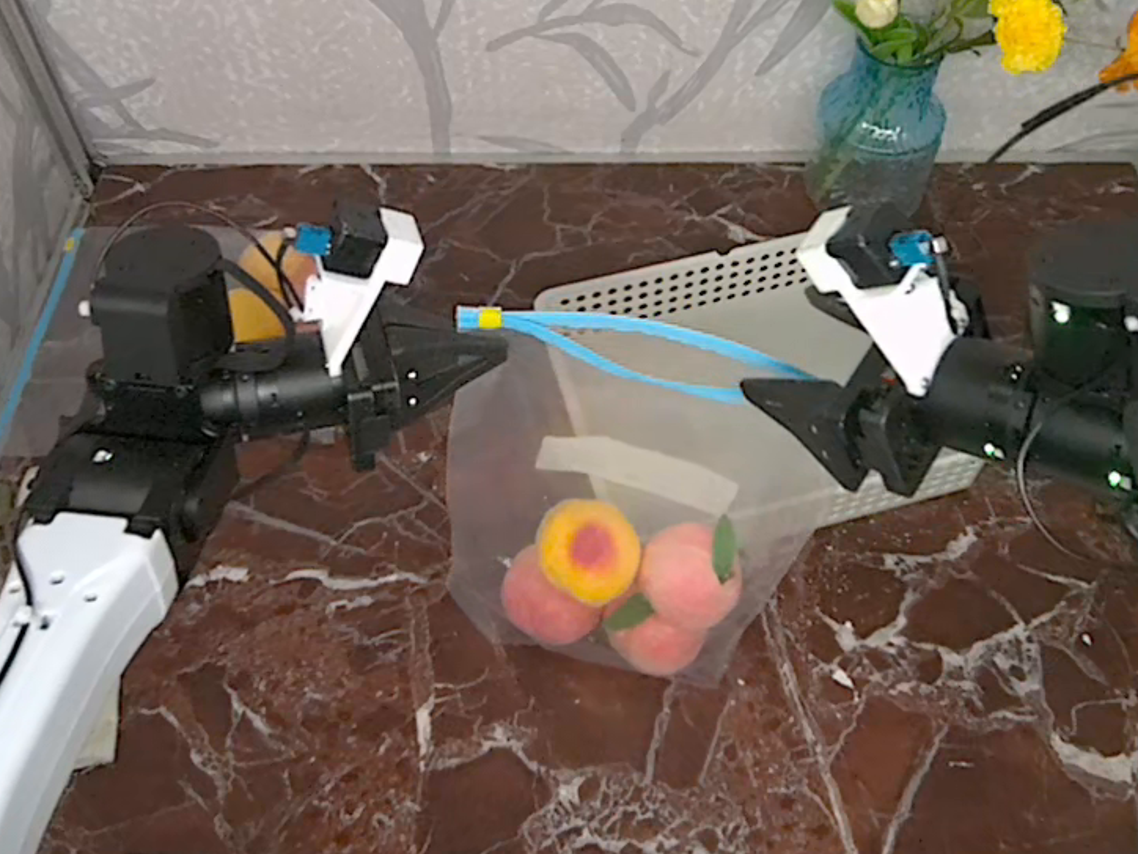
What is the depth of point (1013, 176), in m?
1.23
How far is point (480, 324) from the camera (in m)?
0.67
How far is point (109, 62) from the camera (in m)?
1.17
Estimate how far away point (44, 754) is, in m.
0.47
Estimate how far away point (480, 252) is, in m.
1.17
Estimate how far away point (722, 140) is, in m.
1.26
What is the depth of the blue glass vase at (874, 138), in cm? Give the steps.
Edges: (813, 123), (935, 153)
Real span ≈ 12.0 cm
Span in pixels = √((935 - 813)² + (153 - 123)²) = 126 px
Focal length ≈ 1160 px
Distance from the camera = focal length × real span / span in pixels = 1160 × 12.0 / 126 = 110.5 cm
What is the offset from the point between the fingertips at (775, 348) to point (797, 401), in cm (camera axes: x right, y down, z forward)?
-0.1, 2.1, -7.0
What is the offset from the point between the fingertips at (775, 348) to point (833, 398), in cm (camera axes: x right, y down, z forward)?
1.4, 1.8, -8.7
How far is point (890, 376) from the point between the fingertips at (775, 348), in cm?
10.1
